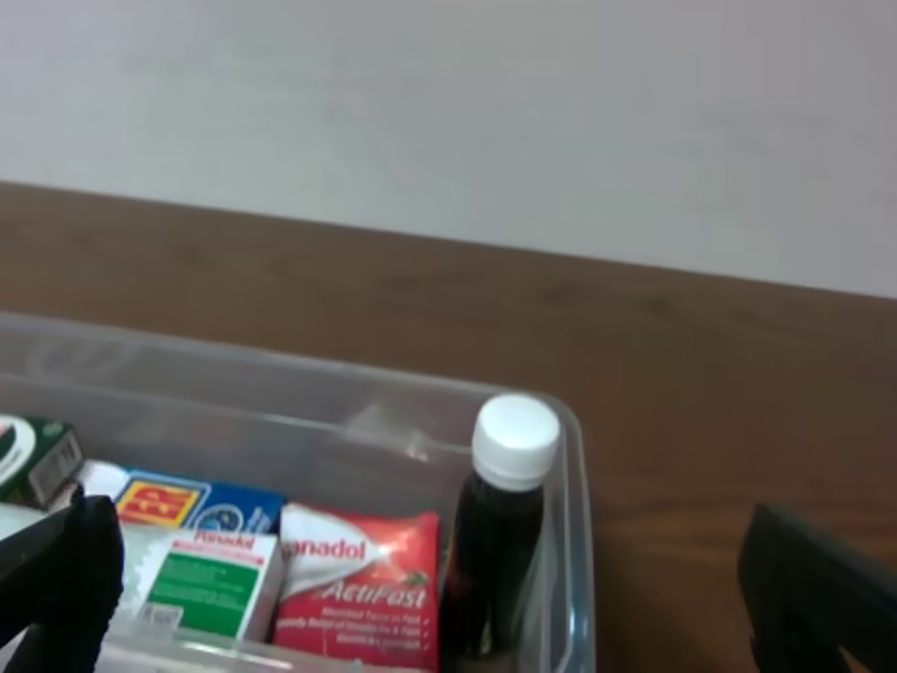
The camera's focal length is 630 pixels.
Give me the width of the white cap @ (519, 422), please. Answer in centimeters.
2.7
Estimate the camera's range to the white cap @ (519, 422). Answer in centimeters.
21.3
